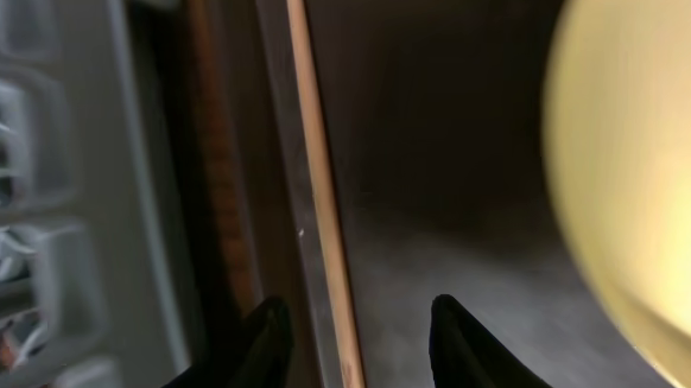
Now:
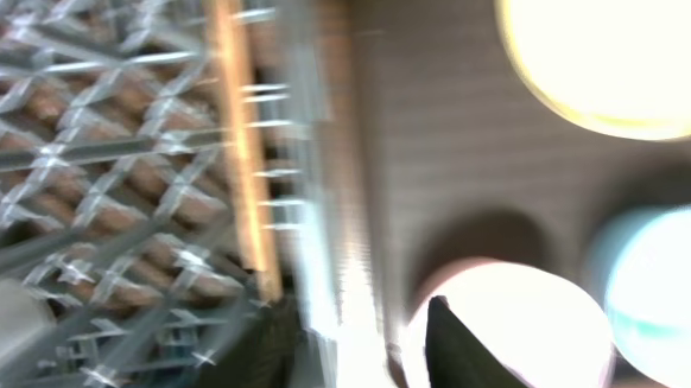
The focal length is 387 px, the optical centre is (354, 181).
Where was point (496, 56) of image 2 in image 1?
[552, 265]
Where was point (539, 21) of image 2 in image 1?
[648, 192]
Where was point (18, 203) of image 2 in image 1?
out of view
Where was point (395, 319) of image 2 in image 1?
out of view
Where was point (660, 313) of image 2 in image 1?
out of view
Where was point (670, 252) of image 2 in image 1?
out of view
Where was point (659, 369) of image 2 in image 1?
out of view
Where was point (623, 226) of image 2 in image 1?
out of view
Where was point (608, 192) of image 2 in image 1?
out of view
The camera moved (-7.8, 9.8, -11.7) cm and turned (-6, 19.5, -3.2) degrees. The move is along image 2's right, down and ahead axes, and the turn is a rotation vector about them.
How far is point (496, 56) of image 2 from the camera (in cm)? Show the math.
In image 1: (552, 265)
Lens distortion: small
Without the rotation = (552, 265) rotated by (6, -19.5, 3.2) degrees = (401, 223)
Shift in y = 223 - 56 = 167 px
Pixels from centre = 223 - 181 = 42 px
Depth = (focal length · move down - pixels from centre · move ahead) / shift = (387 · 9.8 - 42 · (-11.7)) / 167 = (3792.6 - (-491.4)) / 167 = 4284 / 167 = 25.7 cm
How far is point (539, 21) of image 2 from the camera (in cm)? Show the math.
In image 1: (648, 192)
Lens distortion: small
Without the rotation = (648, 192) rotated by (6, -19.5, 3.2) degrees = (478, 163)
Shift in y = 163 - 21 = 142 px
Pixels from centre = 163 - 181 = -18 px
Depth = (focal length · move down - pixels from centre · move ahead) / shift = (387 · 9.8 - (-18) · (-11.7)) / 142 = (3792.6 - 210.6) / 142 = 3582 / 142 = 25.2 cm
